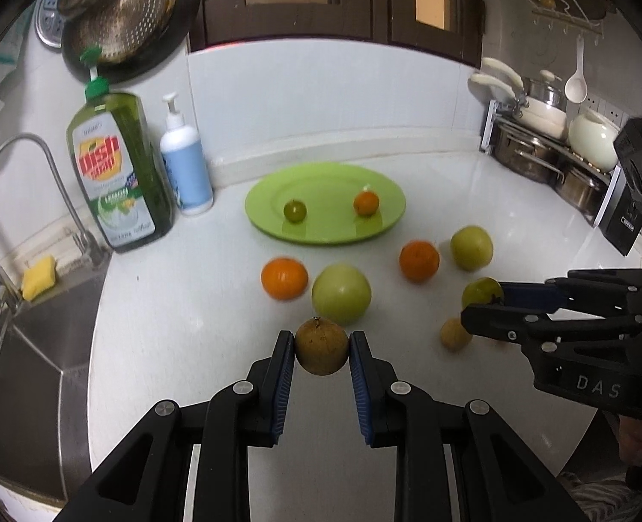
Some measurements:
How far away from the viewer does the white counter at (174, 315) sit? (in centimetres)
22.9cm
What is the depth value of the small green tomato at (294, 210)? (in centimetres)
31.5cm
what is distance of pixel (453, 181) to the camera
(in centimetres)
44.4cm
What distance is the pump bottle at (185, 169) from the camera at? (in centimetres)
31.0cm
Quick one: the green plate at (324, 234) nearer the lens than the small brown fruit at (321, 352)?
No
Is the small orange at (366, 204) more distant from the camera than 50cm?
No
